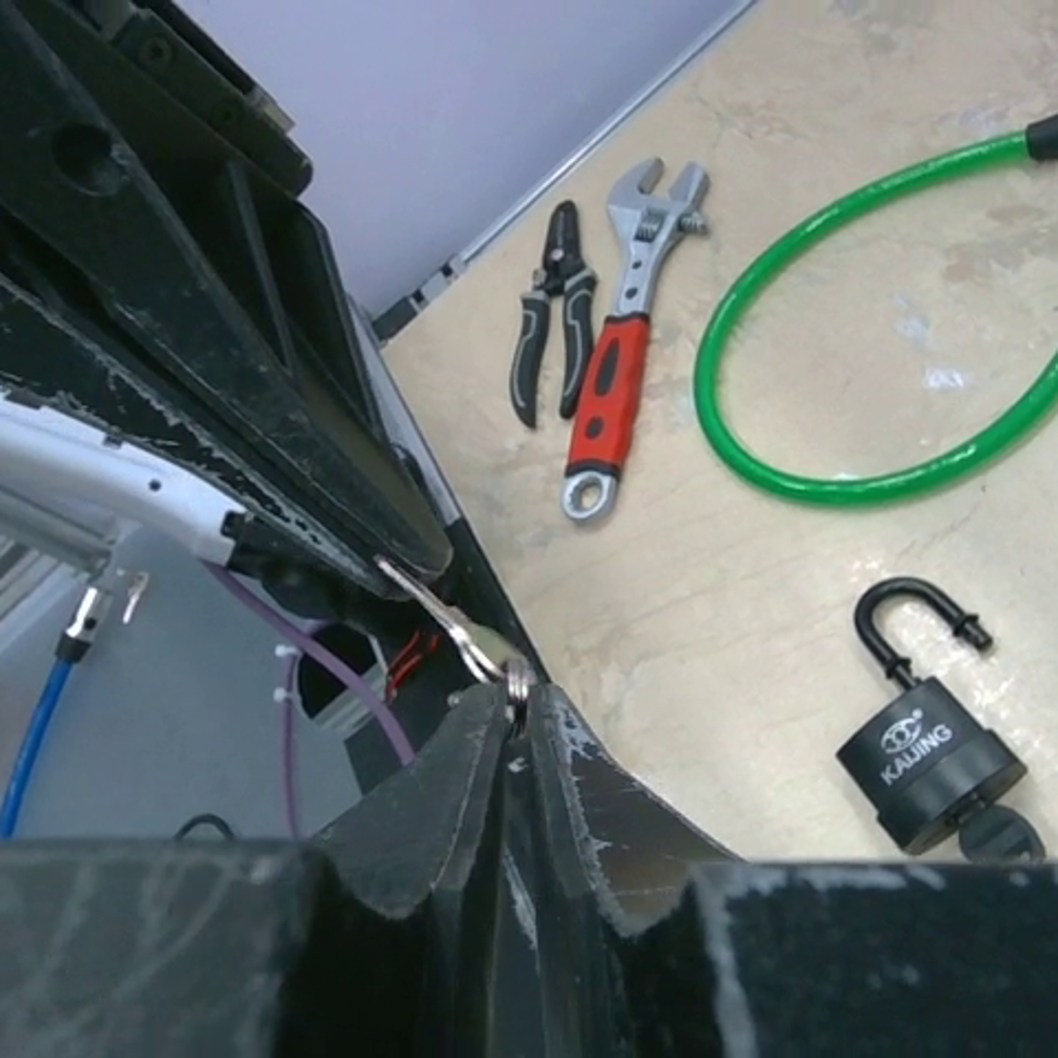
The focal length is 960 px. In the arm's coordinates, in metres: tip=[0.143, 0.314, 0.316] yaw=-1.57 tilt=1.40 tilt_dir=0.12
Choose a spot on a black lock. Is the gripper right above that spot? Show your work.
Black lock: at (931, 765)
Going straight down, the gripper lands at: (943, 955)
Gap right in the image ≈ 0.015 m
Gap up in the image ≈ 0.063 m
Image right, in the arm's axes = (cos(yaw), sin(yaw)) = (cos(-1.57), sin(-1.57)) = (0.001, -1.000)
Image up, in the arm's axes = (-sin(yaw), cos(yaw)) = (1.000, 0.001)
Move = gap right × image right + gap up × image up = 0.015 × (0.001, -1.000) + 0.063 × (1.000, 0.001) = (0.063, -0.015) m
Goal = tip + move = (0.143, 0.314) + (0.063, -0.015) = (0.206, 0.299) m
Distance to move = √(0.063² + (-0.015)²) = 0.065 m
Lined up (within 0.02 m)? 0.065 ≥ 0.02, so no
